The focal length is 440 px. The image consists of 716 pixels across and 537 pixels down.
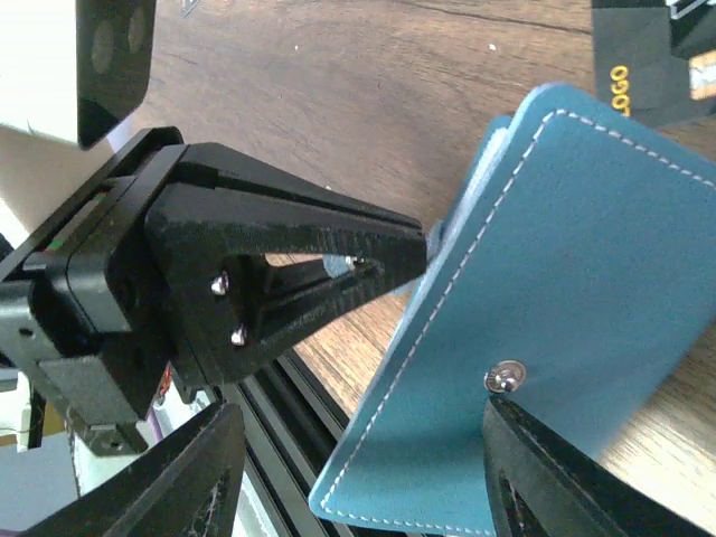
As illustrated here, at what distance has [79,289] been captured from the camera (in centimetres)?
9.2

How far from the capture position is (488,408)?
97mm

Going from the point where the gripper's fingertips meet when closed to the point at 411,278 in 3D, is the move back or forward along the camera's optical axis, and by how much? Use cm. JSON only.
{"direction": "forward", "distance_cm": 4.6}

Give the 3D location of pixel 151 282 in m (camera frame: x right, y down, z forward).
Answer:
(-0.053, 0.004, 0.112)

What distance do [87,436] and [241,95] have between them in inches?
9.92

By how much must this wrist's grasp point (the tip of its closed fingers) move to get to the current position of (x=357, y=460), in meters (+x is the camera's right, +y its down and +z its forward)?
(-0.001, 0.010, 0.004)

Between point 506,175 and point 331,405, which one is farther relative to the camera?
point 331,405

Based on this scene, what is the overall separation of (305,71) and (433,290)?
20.3 centimetres

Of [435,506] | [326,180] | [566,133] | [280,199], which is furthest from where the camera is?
[326,180]

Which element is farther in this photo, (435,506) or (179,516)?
(435,506)

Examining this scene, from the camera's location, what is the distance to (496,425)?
92 millimetres

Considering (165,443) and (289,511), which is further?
(289,511)

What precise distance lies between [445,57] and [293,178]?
0.083m

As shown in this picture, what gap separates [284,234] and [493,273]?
0.197ft

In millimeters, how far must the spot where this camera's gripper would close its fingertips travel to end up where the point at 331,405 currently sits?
140

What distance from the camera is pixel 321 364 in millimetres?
228

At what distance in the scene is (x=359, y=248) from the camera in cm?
13.1

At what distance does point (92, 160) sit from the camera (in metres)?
0.136

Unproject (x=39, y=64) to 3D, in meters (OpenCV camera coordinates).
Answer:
(-0.062, -0.040, 0.085)

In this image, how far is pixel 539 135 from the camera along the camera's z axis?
0.070 metres

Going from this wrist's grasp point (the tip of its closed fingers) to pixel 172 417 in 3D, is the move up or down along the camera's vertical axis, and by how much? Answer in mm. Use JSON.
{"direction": "down", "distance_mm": 98}

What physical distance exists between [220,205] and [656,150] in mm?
98

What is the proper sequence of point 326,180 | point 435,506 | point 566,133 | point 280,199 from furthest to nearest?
point 326,180
point 280,199
point 435,506
point 566,133

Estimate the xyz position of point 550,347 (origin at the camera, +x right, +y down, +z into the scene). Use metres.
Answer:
(0.042, 0.017, 0.094)

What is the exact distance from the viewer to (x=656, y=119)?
0.116 meters

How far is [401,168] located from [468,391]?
4.59 inches

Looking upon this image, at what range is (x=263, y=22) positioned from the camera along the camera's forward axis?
0.283 m
